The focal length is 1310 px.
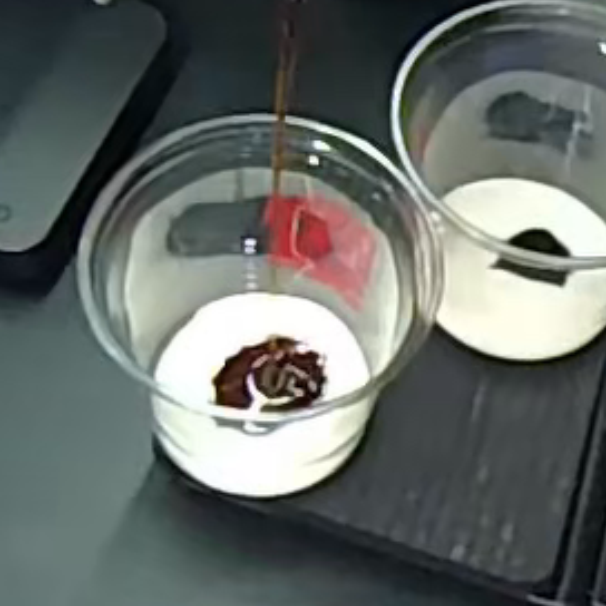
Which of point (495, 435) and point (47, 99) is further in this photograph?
point (47, 99)

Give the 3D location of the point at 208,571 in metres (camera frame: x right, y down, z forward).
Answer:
(-0.031, 0.087, 0.432)

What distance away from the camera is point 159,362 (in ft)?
1.389

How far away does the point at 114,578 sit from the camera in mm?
430

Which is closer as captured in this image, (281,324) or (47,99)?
(281,324)

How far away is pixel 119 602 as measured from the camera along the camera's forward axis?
1.395 ft

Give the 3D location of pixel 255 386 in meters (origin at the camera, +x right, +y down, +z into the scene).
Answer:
(-0.015, 0.026, 0.420)

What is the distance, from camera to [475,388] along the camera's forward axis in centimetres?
43.2

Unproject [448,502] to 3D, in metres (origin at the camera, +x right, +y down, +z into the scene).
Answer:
(0.045, 0.061, 0.413)

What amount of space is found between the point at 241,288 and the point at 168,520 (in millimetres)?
81

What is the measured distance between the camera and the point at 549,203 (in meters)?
0.458

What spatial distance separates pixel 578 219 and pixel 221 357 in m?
0.133

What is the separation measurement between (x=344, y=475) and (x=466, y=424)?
0.044m

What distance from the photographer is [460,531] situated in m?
0.408

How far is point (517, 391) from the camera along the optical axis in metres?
0.432

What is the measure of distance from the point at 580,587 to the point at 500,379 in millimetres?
68

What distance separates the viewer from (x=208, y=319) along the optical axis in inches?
16.94

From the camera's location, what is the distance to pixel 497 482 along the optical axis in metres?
0.417

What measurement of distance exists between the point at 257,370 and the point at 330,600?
0.076m

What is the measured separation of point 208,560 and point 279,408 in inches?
2.28
